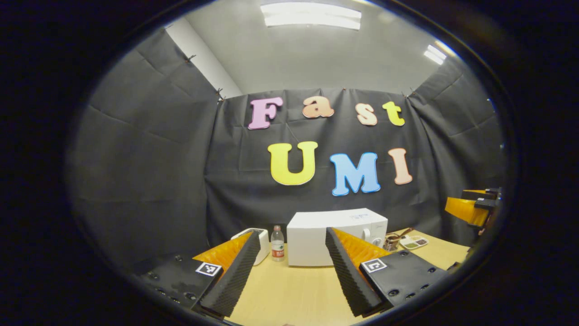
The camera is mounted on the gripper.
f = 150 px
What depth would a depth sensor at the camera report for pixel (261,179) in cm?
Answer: 97.2 cm
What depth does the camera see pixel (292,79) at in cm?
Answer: 221.9 cm
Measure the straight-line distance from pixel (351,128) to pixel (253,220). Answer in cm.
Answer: 108.1 cm
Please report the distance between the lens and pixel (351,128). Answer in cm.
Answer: 104.8 cm
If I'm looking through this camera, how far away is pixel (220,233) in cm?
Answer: 91.1 cm
